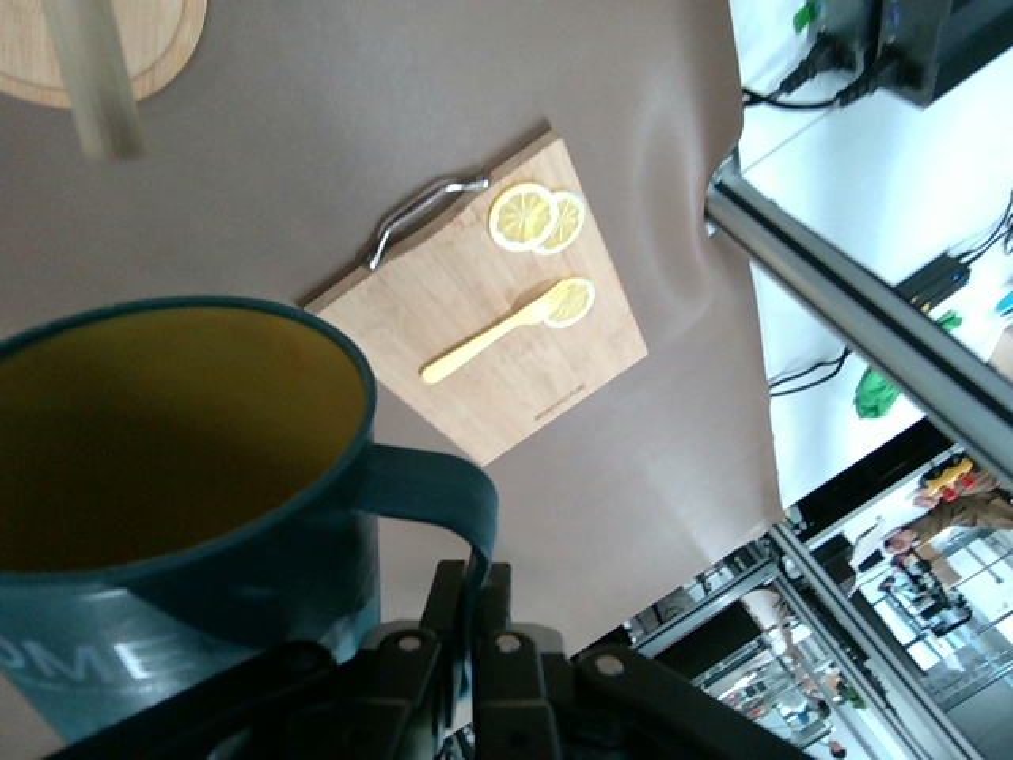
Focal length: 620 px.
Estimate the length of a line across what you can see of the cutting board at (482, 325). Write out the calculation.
True size ≈ 23.7 cm
Edge pixels: (393, 390), (602, 239)
Size in the image = sqrt((602 - 393)^2 + (390 - 239)^2) = 258 px
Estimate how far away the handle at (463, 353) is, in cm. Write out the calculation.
True size ≈ 11.0 cm
Edge pixels: (423, 378), (525, 317)
Size in the image = sqrt((525 - 423)^2 + (378 - 317)^2) = 119 px
Depth = focal length * true size / size in the image = 620 * 11.0 / 119 = 57.3 cm
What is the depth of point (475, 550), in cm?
12.7
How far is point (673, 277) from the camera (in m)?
0.653
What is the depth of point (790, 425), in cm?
115.3
